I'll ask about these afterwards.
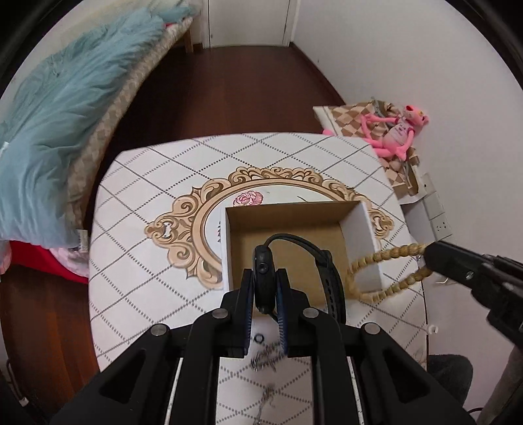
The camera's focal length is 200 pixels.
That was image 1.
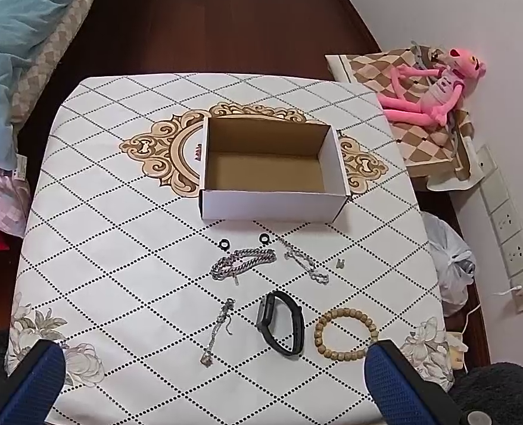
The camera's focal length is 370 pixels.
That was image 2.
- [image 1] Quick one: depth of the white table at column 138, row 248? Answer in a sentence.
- It's 10.3 inches away.
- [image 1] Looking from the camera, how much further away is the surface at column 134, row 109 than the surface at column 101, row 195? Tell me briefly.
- About 28.3 inches further away.
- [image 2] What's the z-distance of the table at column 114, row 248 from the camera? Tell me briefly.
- Depth: 17.3 inches.
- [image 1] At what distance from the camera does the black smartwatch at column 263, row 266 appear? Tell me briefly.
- Somewhere near 4.4 inches.
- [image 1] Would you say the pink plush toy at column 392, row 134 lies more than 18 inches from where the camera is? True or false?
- True.
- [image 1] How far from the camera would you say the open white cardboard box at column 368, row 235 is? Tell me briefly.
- Somewhere near 9.1 inches.
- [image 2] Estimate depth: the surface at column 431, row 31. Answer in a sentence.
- The camera is 41.5 inches from the surface at column 431, row 31.
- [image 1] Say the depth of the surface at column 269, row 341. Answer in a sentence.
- The surface at column 269, row 341 sits about 9.1 inches away.
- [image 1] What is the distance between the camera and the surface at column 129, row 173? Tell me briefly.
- 12.2 inches.
